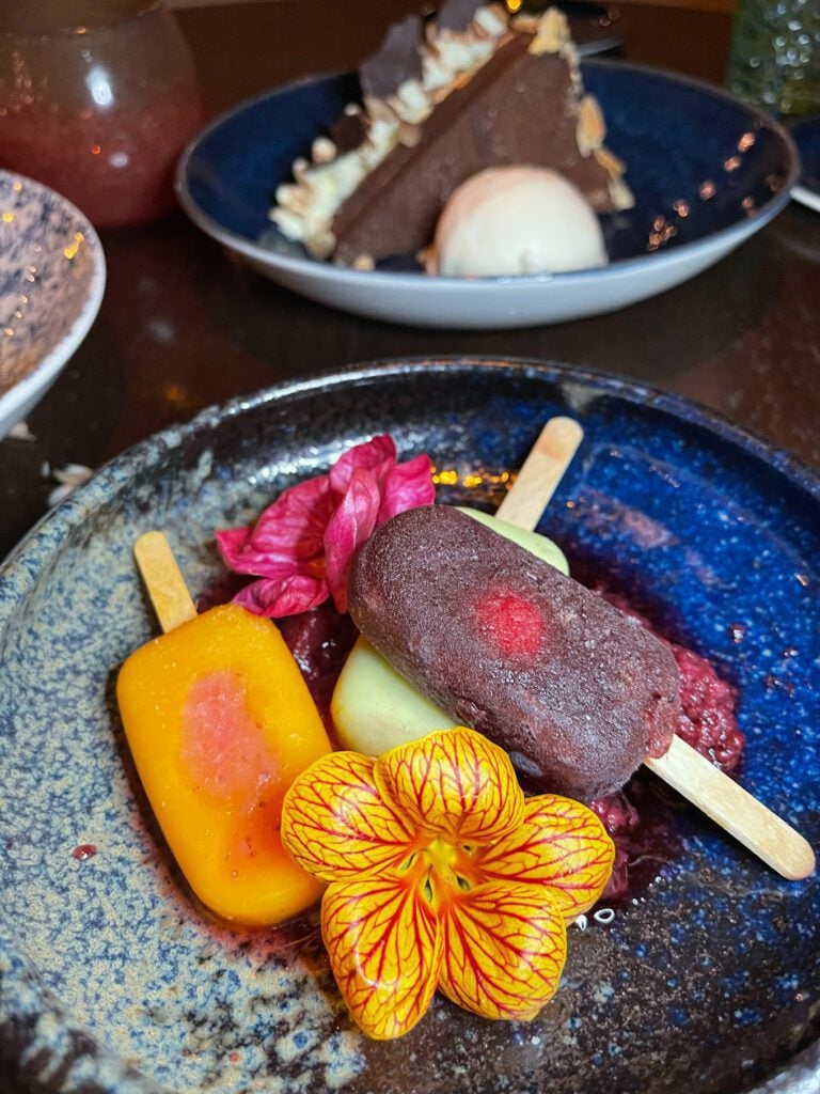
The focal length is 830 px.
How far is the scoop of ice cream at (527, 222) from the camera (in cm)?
29.3
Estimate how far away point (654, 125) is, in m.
0.323
